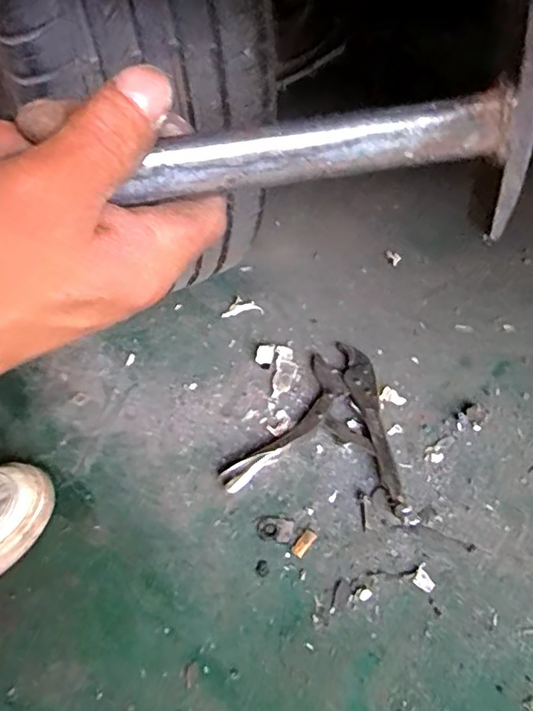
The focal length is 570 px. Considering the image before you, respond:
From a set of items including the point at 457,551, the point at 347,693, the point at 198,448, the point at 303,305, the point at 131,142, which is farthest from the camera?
the point at 303,305

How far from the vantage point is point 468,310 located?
2.360ft

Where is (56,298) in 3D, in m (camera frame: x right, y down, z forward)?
(-0.064, -0.017, 0.173)

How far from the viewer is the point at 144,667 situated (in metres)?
0.464

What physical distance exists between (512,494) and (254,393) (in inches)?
11.08

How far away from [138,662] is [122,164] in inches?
16.77

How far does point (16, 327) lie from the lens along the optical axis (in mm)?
171

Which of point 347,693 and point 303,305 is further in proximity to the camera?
point 303,305

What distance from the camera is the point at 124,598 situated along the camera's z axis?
49.6 cm

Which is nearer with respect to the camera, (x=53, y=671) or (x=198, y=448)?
(x=53, y=671)

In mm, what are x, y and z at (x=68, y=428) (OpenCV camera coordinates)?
(-218, 80, 624)

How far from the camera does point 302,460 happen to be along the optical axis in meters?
0.581

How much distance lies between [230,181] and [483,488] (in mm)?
447

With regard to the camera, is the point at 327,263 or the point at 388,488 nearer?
the point at 388,488

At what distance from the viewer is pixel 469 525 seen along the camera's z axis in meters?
0.524

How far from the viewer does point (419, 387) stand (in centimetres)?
62.9

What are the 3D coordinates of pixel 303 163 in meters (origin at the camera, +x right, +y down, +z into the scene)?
(0.014, -0.073, 0.218)

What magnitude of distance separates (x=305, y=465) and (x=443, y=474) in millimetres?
136

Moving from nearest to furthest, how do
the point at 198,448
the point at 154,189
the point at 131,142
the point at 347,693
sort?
the point at 131,142 → the point at 154,189 → the point at 347,693 → the point at 198,448

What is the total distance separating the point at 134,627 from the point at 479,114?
459mm

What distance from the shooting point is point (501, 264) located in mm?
790

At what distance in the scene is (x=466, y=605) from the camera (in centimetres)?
48.0

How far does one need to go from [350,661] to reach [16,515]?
314 mm
